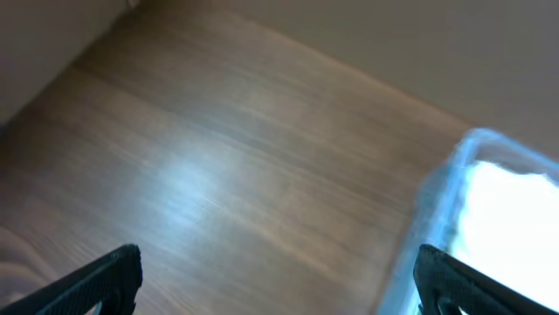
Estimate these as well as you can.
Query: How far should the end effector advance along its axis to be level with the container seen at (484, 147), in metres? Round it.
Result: Approx. 0.29 m.
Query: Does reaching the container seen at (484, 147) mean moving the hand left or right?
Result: Pretty sure it's right.
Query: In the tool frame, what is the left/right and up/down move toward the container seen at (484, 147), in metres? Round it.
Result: Move 0.29 m to the right and 0.09 m down.
